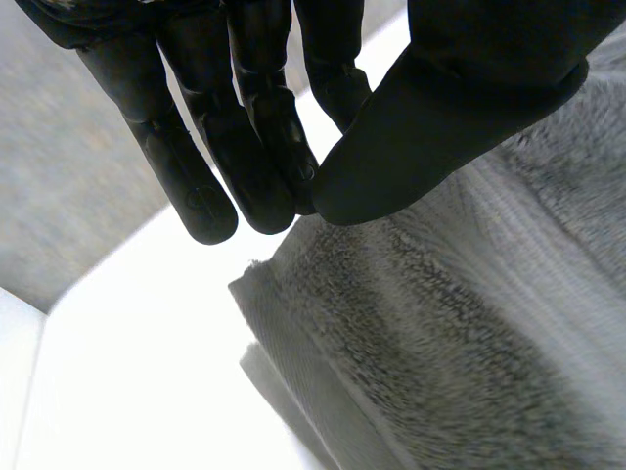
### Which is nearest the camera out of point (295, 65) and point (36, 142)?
point (36, 142)

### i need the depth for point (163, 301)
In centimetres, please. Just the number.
45.6

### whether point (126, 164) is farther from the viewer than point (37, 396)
Yep.

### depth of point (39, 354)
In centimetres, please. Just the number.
52.0

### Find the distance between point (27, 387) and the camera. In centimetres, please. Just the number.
46.6

